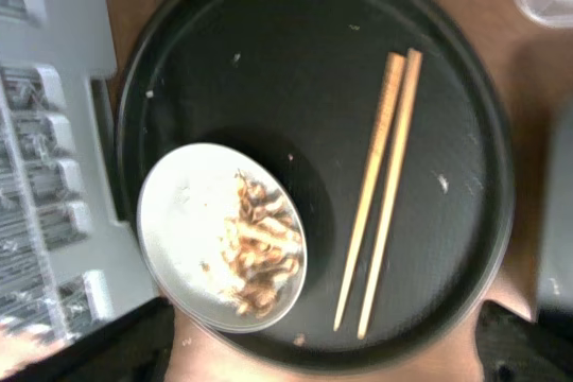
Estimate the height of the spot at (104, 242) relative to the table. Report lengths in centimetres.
2.9cm

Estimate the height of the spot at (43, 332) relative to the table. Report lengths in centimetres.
6.6cm

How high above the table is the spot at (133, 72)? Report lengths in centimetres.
0.0cm

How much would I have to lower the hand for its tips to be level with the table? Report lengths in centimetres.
19.1cm

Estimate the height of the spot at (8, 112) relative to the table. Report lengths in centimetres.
8.2cm

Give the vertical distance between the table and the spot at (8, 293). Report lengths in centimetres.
7.5cm

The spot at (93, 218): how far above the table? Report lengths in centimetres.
3.4cm

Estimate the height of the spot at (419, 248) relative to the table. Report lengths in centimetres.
0.0cm

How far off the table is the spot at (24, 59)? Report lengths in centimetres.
6.6cm

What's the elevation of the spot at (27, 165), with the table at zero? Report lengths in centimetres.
7.8cm

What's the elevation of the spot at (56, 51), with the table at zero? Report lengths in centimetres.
4.1cm

